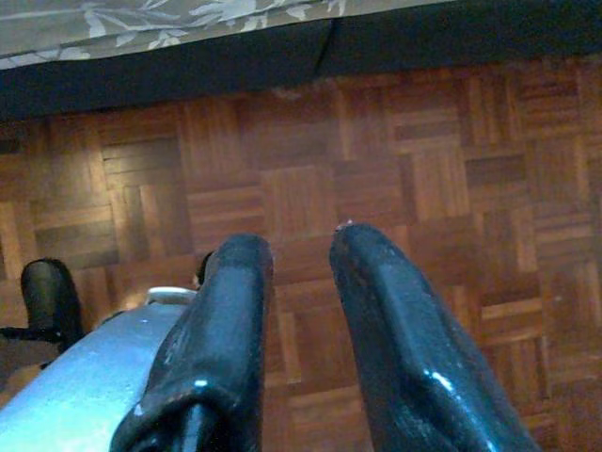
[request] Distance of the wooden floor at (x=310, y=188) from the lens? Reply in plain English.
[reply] I'd estimate 0.677 m.
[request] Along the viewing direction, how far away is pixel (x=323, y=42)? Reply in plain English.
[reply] Its depth is about 0.523 m.
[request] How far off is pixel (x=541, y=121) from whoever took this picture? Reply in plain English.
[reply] Close to 0.726 m.
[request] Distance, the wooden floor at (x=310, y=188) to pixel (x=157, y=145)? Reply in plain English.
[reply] Looks like 0.274 m.
